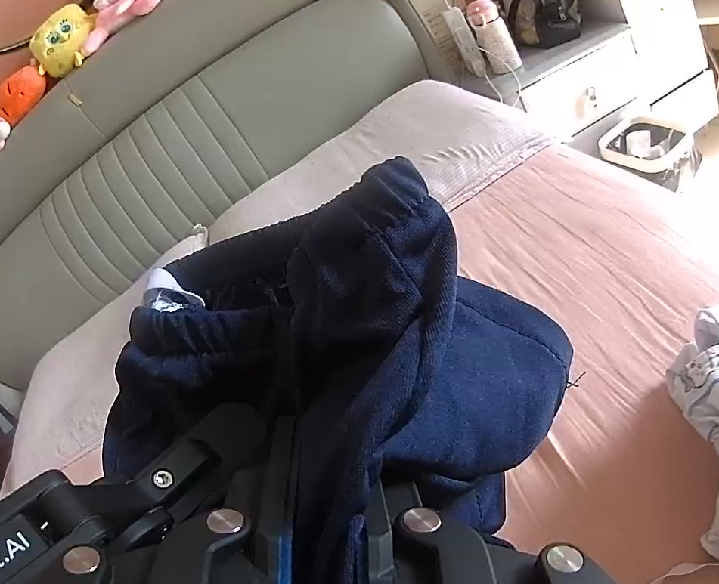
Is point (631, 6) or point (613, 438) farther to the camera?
point (631, 6)

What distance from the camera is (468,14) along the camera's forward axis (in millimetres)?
927

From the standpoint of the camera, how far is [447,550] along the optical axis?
0.224 ft

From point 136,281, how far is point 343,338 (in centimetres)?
105.4

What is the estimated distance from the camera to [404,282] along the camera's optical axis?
9.5cm

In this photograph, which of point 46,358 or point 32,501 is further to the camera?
point 46,358

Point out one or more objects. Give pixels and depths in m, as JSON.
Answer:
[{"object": "small bin", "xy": [650, 150], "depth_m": 0.925}, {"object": "grey-green headboard", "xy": [186, 115], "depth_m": 0.948}, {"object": "pink bed", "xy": [624, 267], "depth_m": 0.485}]

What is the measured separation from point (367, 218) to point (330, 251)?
0.011 metres

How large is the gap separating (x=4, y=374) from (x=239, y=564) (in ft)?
4.589

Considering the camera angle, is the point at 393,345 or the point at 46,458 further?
the point at 46,458

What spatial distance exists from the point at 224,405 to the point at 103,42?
113.4 centimetres

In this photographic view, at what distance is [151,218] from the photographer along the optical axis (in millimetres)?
990

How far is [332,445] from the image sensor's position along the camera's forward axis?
86 millimetres

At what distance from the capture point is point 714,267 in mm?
409

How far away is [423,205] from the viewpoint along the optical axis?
0.101 m

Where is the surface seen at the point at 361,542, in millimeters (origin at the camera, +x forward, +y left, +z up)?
(74, -1, -44)

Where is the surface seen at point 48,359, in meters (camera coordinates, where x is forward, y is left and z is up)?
(1.006, 0.797, -0.171)

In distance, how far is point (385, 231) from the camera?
0.324 ft
